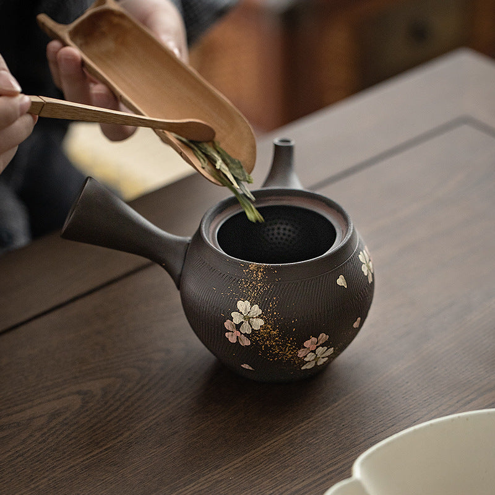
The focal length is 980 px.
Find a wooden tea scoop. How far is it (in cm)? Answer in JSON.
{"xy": [117, 118], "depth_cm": 48.8}
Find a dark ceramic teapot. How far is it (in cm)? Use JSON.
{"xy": [252, 273], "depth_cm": 46.6}
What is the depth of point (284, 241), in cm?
53.0
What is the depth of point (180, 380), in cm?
52.5
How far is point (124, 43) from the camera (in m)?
0.651
